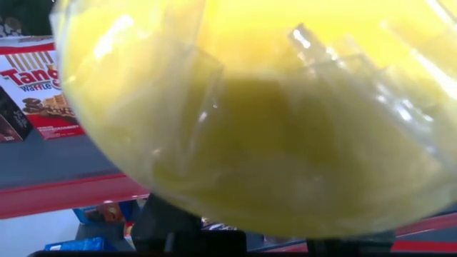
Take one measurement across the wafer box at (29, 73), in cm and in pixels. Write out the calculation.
Actual size ≈ 13.4 cm
Endpoints: (18, 37), (51, 138)
Size in the image = sqrt((51 - 18)^2 + (138 - 37)^2) = 106 px
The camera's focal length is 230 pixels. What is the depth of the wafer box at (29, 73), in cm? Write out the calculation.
Depth = focal length * actual size / size in the image = 230 * 13.4 / 106 = 29.1 cm
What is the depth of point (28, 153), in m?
0.315
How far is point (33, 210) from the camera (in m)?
0.298
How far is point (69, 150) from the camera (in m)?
0.318
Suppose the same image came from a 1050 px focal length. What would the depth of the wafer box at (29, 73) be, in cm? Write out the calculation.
Depth = focal length * actual size / size in the image = 1050 * 13.4 / 106 = 132.7 cm
